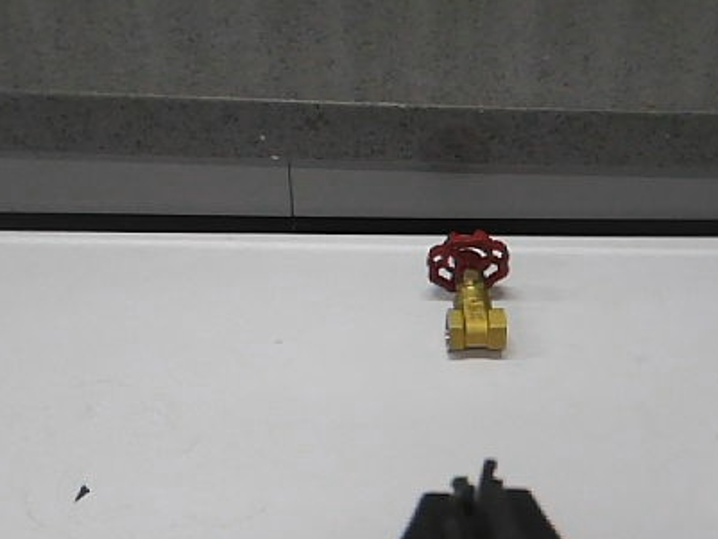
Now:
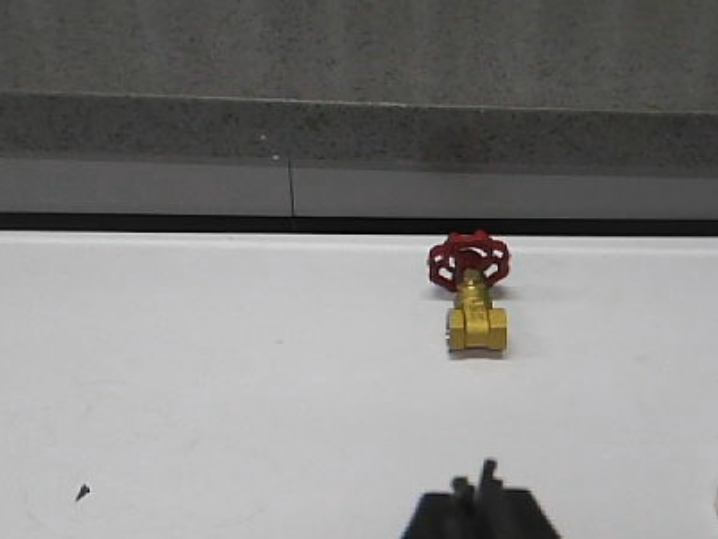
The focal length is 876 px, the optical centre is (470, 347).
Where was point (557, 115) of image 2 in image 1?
[557, 115]
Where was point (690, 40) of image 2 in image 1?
[689, 40]
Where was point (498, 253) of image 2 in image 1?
[497, 253]
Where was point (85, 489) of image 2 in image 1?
[84, 489]
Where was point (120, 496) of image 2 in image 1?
[120, 496]
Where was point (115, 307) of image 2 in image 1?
[114, 307]
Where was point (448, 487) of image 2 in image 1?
[448, 487]
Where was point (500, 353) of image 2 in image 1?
[500, 353]
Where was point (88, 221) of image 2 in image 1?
[87, 221]
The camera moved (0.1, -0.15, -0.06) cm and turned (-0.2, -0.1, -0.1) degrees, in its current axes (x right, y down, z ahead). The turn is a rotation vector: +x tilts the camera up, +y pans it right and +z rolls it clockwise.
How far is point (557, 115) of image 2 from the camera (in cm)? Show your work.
Same point in image 1: (557, 115)
Lens distortion: small
Without the rotation = (557, 115) rotated by (0.2, 0.1, 0.1) degrees = (559, 112)
Shift in y = 112 - 115 = -3 px, too small to triangulate
Depth by eye ≈ 56.5 cm
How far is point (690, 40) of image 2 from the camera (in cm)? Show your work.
Same point in image 1: (689, 40)
Lens distortion: small
Without the rotation = (689, 40) rotated by (0.2, 0.1, 0.1) degrees = (691, 37)
Shift in y = 37 - 40 = -3 px, too small to triangulate
Depth by eye ≈ 67.9 cm
